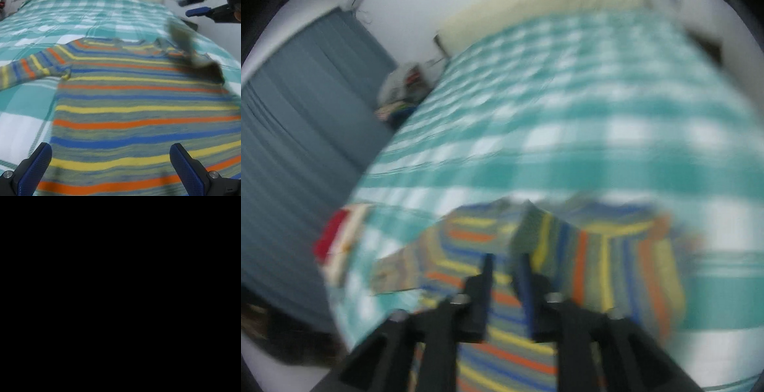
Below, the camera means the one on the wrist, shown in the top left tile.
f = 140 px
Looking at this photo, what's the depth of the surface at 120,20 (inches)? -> Somewhere near 27.0 in.
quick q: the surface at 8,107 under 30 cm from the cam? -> Yep
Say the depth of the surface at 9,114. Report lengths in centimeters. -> About 16.1 cm from the camera.
